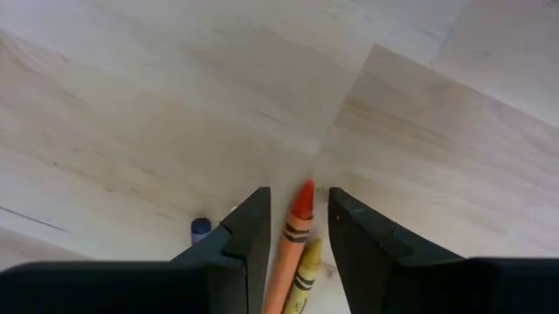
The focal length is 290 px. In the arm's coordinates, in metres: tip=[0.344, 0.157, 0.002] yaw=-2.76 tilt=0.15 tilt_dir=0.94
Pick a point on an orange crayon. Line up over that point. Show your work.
Orange crayon: at (297, 221)
Where the gripper would land: (305, 202)
Offset right in the image ≈ -0.003 m
Offset up in the image ≈ -0.007 m
Image right, in the arm's axes = (cos(yaw), sin(yaw)) = (cos(-2.76), sin(-2.76)) = (-0.928, -0.372)
Image up, in the arm's axes = (-sin(yaw), cos(yaw)) = (0.372, -0.928)
Move = offset right × image right + offset up × image up = -0.003 × (-0.928, -0.372) + (-0.007) × (0.372, -0.928) = (0.000, 0.008) m
Target = tip + move = (0.344, 0.157) + (0.000, 0.008) = (0.344, 0.165) m
Length of the move = √(0.000² + 0.008²) = 0.008 m
Lined up already (within 0.02 m)? 0.008 < 0.02, so yes
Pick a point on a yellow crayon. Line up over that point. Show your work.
Yellow crayon: at (306, 265)
Where the gripper would land: (305, 202)
Offset right in the image ≈ 0.002 m
Offset up in the image ≈ -0.027 m
Image right, in the arm's axes = (cos(yaw), sin(yaw)) = (cos(-2.76), sin(-2.76)) = (-0.928, -0.372)
Image up, in the arm's axes = (-sin(yaw), cos(yaw)) = (0.372, -0.928)
Move = offset right × image right + offset up × image up = 0.002 × (-0.928, -0.372) + (-0.027) × (0.372, -0.928) = (-0.012, 0.024) m
Target = tip + move = (0.344, 0.157) + (-0.012, 0.024) = (0.332, 0.181) m
Length of the move = √((-0.012)² + 0.024²) = 0.027 m
Lined up already (within 0.02 m)? 0.027 ≥ 0.02, so no
